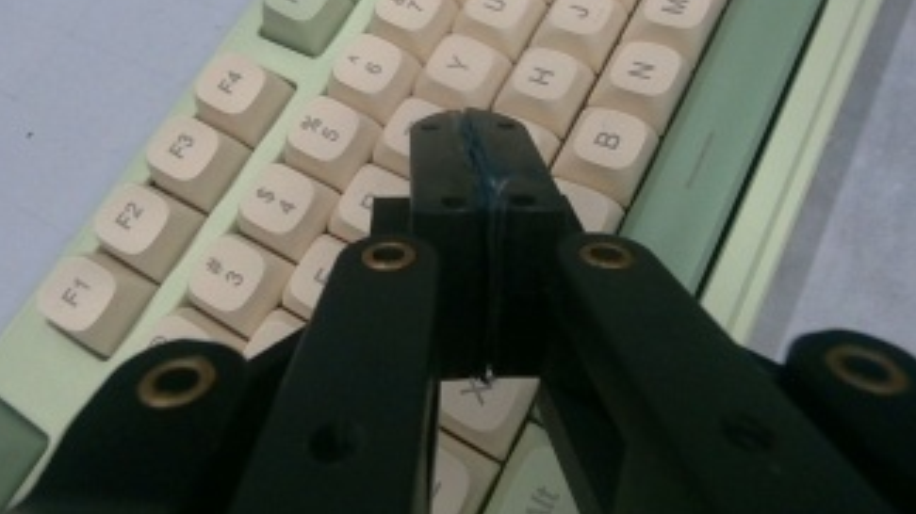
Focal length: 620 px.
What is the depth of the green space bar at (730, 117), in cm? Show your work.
Real size ≈ 1.7 cm
Endpoints: (686, 97), (763, 132)
Size in the image = √((763 - 686)² + (132 - 97)²) = 85 px
Distance from the camera = focal length · real size / size in the image = 620 · 1.7 / 85 = 12.4 cm
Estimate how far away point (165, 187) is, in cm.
14.1
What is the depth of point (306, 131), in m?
0.137
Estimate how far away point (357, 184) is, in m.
0.132
